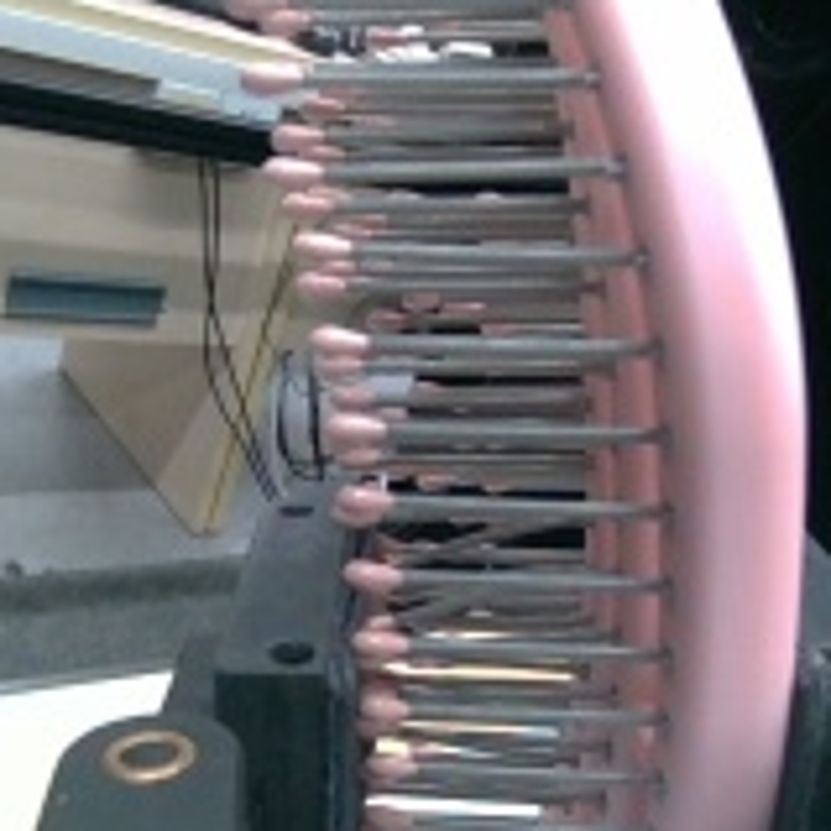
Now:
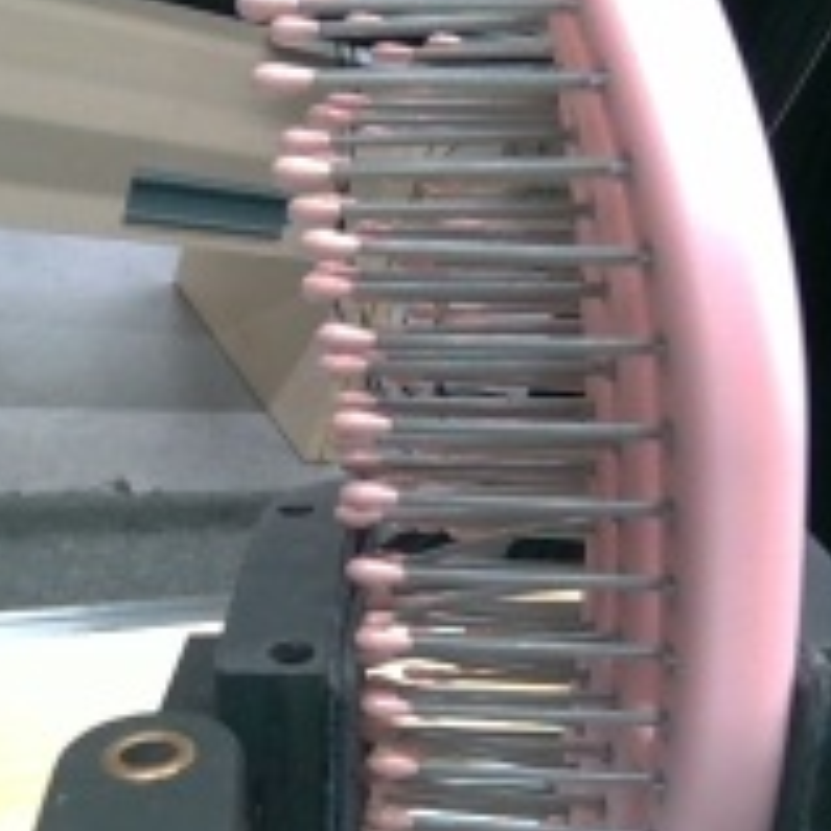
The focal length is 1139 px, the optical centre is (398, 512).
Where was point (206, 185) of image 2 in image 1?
[82, 280]
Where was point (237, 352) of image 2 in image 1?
[123, 432]
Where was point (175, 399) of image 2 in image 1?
[63, 481]
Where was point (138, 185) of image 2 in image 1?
[16, 283]
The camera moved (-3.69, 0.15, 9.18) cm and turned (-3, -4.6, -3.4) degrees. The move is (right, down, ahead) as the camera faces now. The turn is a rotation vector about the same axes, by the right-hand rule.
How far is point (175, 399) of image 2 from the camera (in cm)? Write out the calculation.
Match in image 1: (63, 481)
Lens distortion: small
Without the rotation = (63, 481) rotated by (3, 4.6, 3.4) degrees = (163, 406)
Disparity in x = 163 - 175 = -12 px
Pixels from centre = 163 - 398 = -235 px
Depth = (focal length · move right - pixels from centre · move ahead) / disparity = (1139 · (-3.69) - (-235) · 9.18) / (-12) = (-4202.91 - (-2157.3)) / (-12) = -2045.61 / (-12) = 170.5 cm
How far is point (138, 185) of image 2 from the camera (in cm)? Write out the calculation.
Match in image 1: (16, 283)
Lens distortion: small
Without the rotation = (16, 283) rotated by (3, 4.6, 3.4) degrees = (127, 207)
Disparity in y = 207 - 185 = 22 px
Pixels from centre = 207 - 512 = -305 px
Depth = (focal length · move down - pixels from centre · move ahead) / disparity = (1139 · 0.15 - (-305) · 9.18) / 22 = (170.85 - (-2799.9)) / 22 = 2970.75 / 22 = 135.0 cm
